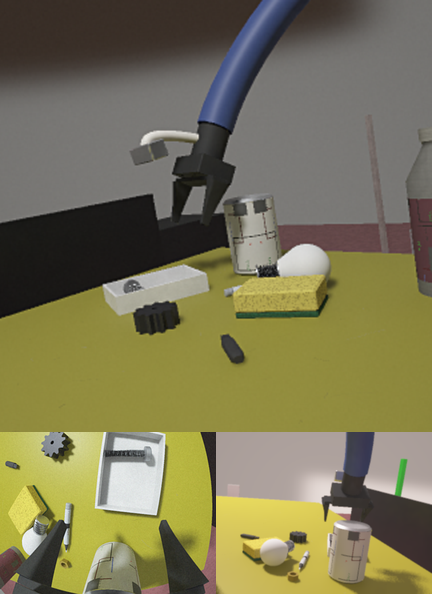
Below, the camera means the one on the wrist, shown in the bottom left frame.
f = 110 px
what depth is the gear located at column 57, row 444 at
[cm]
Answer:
It's roughly 14.6 cm from the lens.
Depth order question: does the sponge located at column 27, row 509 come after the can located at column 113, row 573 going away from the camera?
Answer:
yes
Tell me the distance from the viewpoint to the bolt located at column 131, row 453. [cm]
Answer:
I'd say 14.2 cm.
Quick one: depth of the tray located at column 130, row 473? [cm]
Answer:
About 16.4 cm.
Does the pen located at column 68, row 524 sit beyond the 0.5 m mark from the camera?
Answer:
no
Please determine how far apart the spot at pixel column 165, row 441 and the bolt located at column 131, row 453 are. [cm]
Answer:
Roughly 7.2 cm in a straight line.
